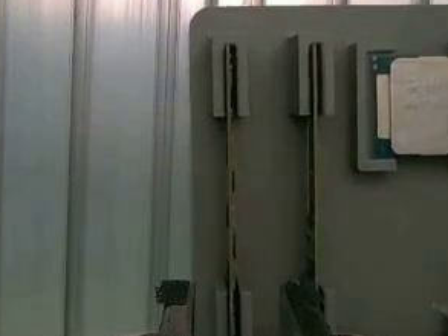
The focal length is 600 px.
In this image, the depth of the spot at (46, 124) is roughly 10.9in.
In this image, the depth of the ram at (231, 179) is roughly 10.7in.
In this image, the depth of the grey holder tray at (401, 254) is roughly 11.3in.
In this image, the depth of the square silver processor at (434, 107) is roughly 10.5in.
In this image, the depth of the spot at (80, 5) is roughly 10.7in.
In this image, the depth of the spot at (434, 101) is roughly 10.5in.
